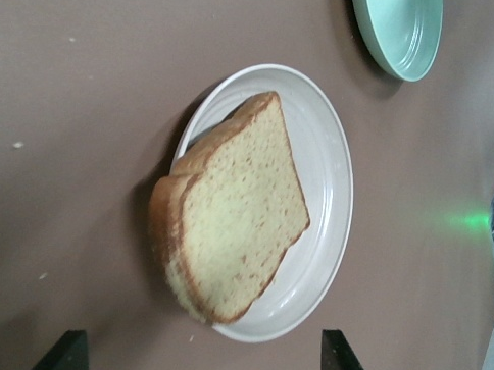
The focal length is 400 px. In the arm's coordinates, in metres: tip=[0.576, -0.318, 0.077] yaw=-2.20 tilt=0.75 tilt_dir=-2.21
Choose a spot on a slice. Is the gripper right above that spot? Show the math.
Slice: pixel (229, 212)
Going straight down, the gripper lands at: (108, 287)
Gap right in the picture ~ 0.062 m
Gap up in the picture ~ 0.040 m
Picture right, in the arm's axes = (cos(yaw), sin(yaw)) = (cos(-2.20), sin(-2.20)) = (-0.589, -0.808)
Picture up, in the arm's axes = (-sin(yaw), cos(yaw)) = (0.808, -0.589)
Move = gap right * picture right + gap up * picture up = 0.062 * (-0.589, -0.808) + 0.040 * (0.808, -0.589) = (-0.004, -0.074) m
New position = tip + move = (0.576, -0.318) + (-0.004, -0.074) = (0.572, -0.392) m
Distance to move = sqrt((-0.004)**2 + (-0.074)**2) = 0.074 m
Lined up (within 0.02 m)? 0.074 >= 0.02, so no
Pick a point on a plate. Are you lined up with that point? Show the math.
Plate: pixel (305, 273)
Going straight down, the gripper lands at: (108, 287)
Gap right in the picture ~ 0.173 m
Gap up in the picture ~ -0.029 m (measured parallel to the ground, though from here the point appears above the landing spot)
Picture right, in the arm's axes = (cos(yaw), sin(yaw)) = (cos(-2.20), sin(-2.20)) = (-0.589, -0.808)
Picture up, in the arm's axes = (-sin(yaw), cos(yaw)) = (0.808, -0.589)
Move = gap right * picture right + gap up * picture up = 0.173 * (-0.589, -0.808) + (-0.029) * (0.808, -0.589) = (-0.125, -0.123) m
New position = tip + move = (0.576, -0.318) + (-0.125, -0.123) = (0.451, -0.441) m
Distance to move = sqrt((-0.125)**2 + (-0.123)**2) = 0.175 m
Lined up (within 0.02 m)? 0.175 >= 0.02, so no
